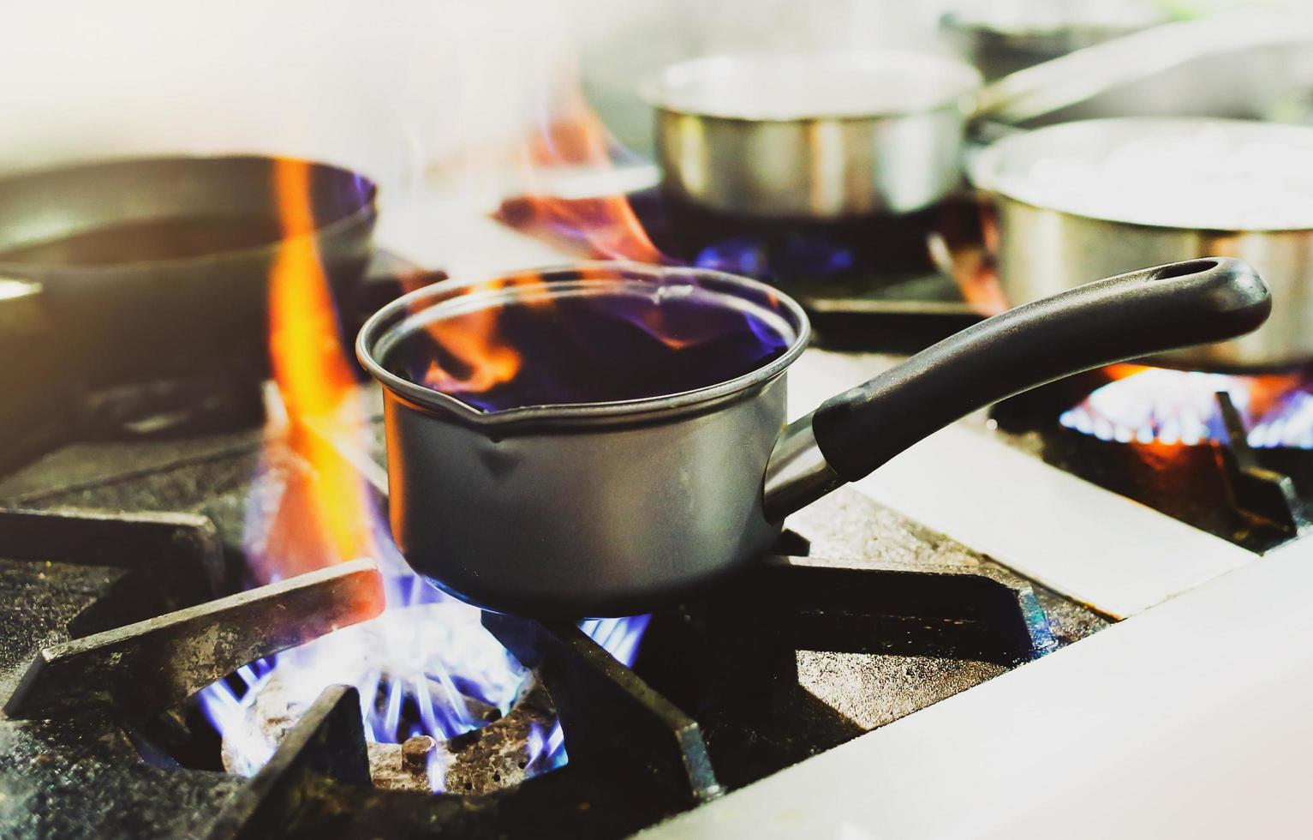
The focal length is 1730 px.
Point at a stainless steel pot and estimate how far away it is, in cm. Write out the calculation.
Pixel: (717, 436)
Edge pixels: (396, 509), (1268, 305)
Apparent span = sqrt((1268 - 396)^2 + (509 - 305)^2) = 896 px
Physical span ≈ 29.8 cm
Depth = focal length * physical span / apparent span = 1730 * 29.8 / 896 = 57.5 cm
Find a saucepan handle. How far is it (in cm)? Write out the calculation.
Pixel: (1010, 369)
Edge pixels: (770, 467), (1250, 270)
Apparent span = sqrt((1250 - 770)^2 + (467 - 270)^2) = 519 px
Physical span ≈ 17.0 cm
Depth = focal length * physical span / apparent span = 1730 * 17.0 / 519 = 56.7 cm
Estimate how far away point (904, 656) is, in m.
0.62
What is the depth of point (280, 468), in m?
0.78
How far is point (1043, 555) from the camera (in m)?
0.68
